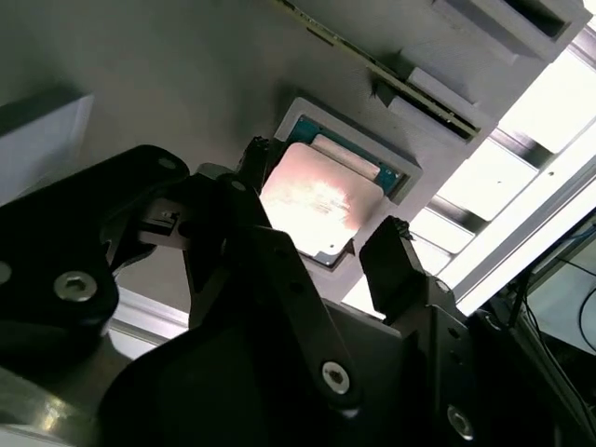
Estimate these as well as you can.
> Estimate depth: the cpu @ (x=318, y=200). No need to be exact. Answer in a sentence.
In this image, the depth of the cpu @ (x=318, y=200) is roughly 147 millimetres.
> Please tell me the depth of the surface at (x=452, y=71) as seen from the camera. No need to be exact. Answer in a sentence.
The camera sees the surface at (x=452, y=71) at a depth of 134 millimetres.
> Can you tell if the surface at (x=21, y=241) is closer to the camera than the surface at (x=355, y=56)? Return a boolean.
True
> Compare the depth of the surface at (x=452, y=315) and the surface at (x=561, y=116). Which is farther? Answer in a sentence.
Depth comparison of the surface at (x=452, y=315) and the surface at (x=561, y=116): the farther is the surface at (x=561, y=116).
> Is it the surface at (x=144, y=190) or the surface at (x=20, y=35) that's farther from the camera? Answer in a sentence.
Between the surface at (x=20, y=35) and the surface at (x=144, y=190), the one that lies farther from the camera is the surface at (x=20, y=35).
